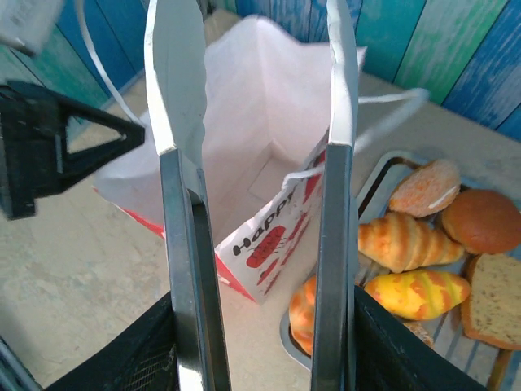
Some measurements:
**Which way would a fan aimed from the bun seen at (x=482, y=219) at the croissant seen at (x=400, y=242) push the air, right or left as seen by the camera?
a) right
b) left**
b

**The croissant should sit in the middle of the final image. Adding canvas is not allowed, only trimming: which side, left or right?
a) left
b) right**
a

